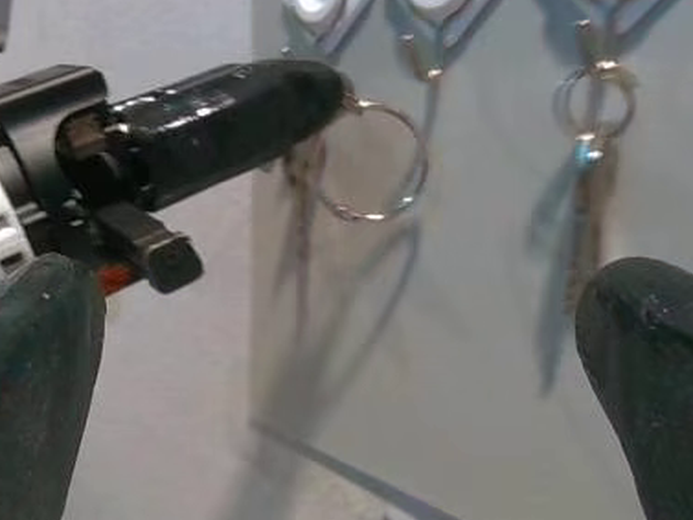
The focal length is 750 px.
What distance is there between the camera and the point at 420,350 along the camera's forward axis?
0.926 feet

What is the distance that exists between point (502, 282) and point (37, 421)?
0.636 ft

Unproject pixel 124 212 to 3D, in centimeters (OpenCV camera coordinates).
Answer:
(-5.9, -1.3, 19.3)

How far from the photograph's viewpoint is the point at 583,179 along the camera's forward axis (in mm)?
224

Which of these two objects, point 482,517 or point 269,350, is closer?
point 482,517

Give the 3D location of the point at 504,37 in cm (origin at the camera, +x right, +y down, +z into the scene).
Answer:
(5.0, -7.1, 23.9)

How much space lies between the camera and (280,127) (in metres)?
0.22

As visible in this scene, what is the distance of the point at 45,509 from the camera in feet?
0.26

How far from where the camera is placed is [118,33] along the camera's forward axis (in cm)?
42.5

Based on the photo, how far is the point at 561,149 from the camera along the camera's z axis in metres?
0.23

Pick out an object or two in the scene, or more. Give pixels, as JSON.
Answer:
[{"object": "key ring", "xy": [374, 160]}]

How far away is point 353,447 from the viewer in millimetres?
318

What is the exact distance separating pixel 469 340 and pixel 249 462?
6.53 inches

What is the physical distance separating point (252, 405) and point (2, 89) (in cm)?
21.8

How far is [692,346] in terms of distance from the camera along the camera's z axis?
77 mm

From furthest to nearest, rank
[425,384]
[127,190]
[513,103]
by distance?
[425,384] > [513,103] > [127,190]

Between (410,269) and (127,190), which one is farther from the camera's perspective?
(410,269)

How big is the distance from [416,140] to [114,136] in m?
0.12
